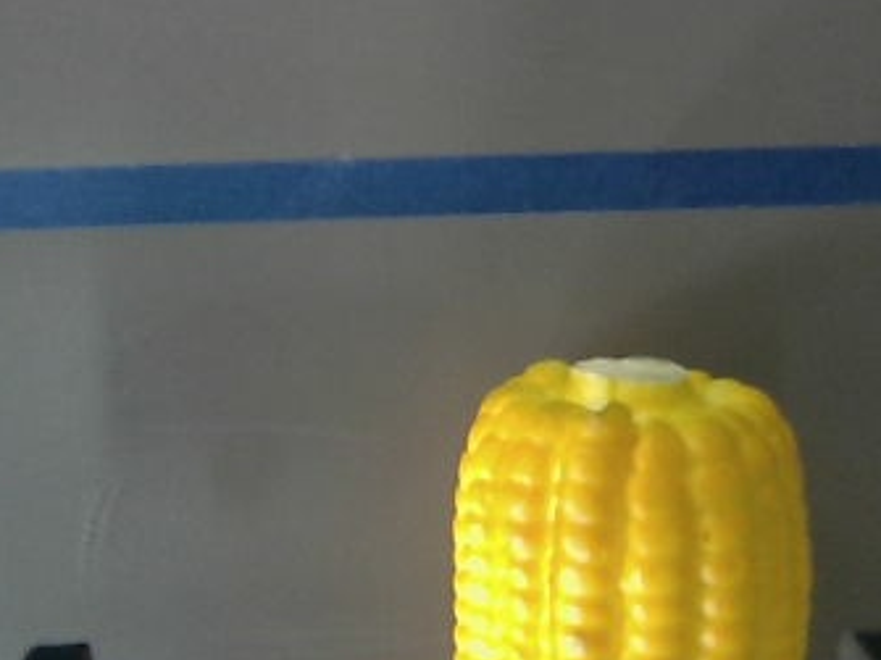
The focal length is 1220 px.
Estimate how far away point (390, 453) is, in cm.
20.4
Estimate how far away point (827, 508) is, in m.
0.206
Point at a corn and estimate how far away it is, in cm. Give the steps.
Location: (632, 548)
Edges: (456, 608), (806, 608)
Size in pixels = 806 − 456 = 350 px
True size ≈ 4.9 cm
Depth = focal length × true size ÷ size in pixels = 1220 × 4.9 ÷ 350 = 17.1 cm
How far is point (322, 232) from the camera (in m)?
0.200
